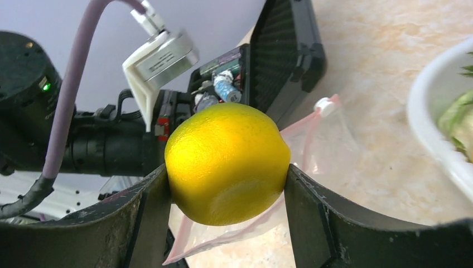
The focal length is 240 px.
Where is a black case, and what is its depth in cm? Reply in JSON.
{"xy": [284, 50], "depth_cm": 43.5}
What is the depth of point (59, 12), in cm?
55.5
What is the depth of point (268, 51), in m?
0.537
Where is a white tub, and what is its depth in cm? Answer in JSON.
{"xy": [424, 117], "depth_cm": 22.4}
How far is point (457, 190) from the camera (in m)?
0.300
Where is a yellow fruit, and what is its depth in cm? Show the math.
Position in the image: (226, 162)
Endpoints: (171, 192), (281, 137)
Size in pixels = √((281 - 171)² + (192 - 137)²) = 123 px
Physical size ≈ 6.5 cm
Depth = focal length · physical size / size in pixels = 240 · 6.5 / 123 = 12.7 cm
